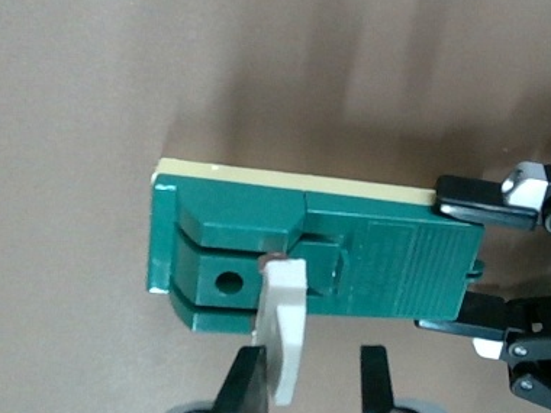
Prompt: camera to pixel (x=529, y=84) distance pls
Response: 7.9 inches or so.

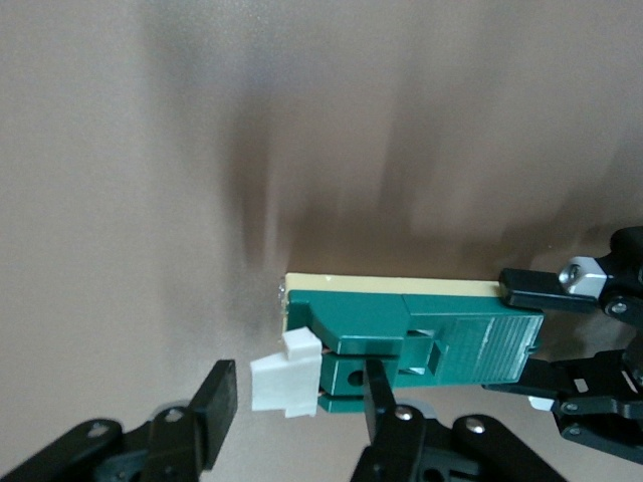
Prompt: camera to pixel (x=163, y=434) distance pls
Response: 4.2 inches or so.

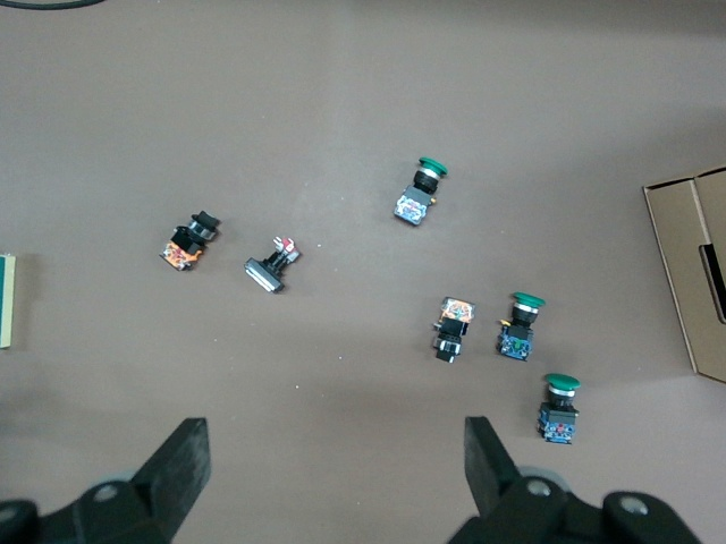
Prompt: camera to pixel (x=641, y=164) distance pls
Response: 21.2 inches or so.

